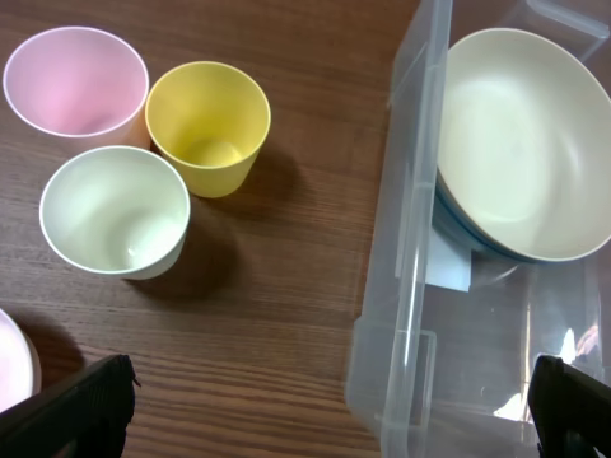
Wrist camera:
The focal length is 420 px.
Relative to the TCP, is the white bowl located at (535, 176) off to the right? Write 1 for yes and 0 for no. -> 1
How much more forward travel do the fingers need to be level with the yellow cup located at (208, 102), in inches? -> 9.4
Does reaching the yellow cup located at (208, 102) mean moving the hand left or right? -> left
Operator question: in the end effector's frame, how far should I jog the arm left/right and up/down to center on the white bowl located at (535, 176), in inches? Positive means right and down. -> [7.3, 2.0]
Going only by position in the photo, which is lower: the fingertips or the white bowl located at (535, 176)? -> the fingertips
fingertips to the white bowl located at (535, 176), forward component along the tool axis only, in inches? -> 11.6
